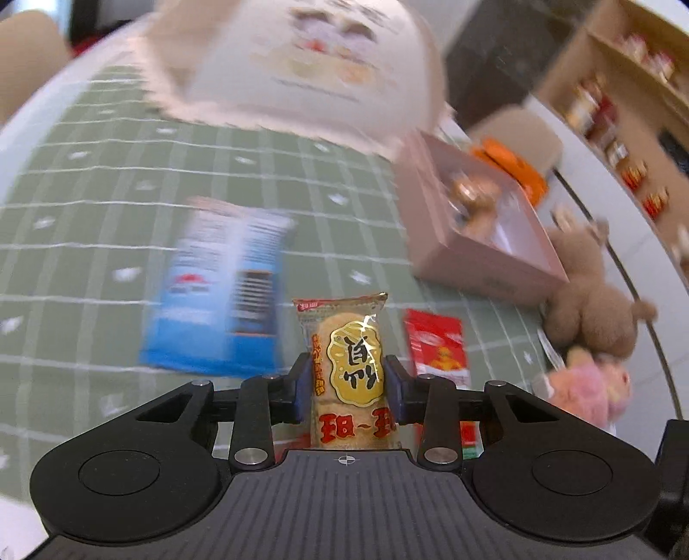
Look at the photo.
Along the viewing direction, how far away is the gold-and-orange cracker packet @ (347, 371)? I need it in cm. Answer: about 13.5 cm
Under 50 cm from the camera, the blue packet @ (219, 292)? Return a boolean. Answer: true
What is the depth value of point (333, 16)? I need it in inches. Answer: about 13.1 in
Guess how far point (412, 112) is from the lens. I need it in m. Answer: about 0.427 m
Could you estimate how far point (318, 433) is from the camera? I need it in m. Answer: about 0.127 m
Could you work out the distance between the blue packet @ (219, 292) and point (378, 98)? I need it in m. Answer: about 0.360 m
